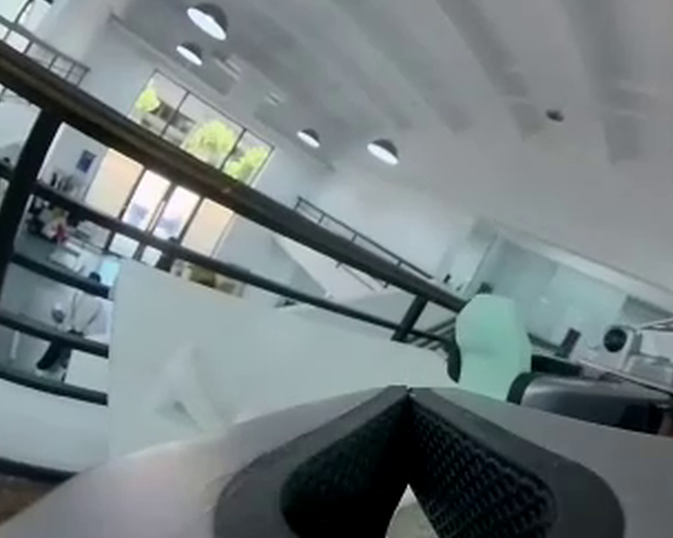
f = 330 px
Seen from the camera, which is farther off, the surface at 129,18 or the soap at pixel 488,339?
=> surface at 129,18
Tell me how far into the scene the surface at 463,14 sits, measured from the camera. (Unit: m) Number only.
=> 2.967
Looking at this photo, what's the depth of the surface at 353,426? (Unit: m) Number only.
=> 0.085
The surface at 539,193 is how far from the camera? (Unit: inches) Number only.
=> 161.2
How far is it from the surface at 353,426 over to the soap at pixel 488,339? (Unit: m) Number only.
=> 0.104
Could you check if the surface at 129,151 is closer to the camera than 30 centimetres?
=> No
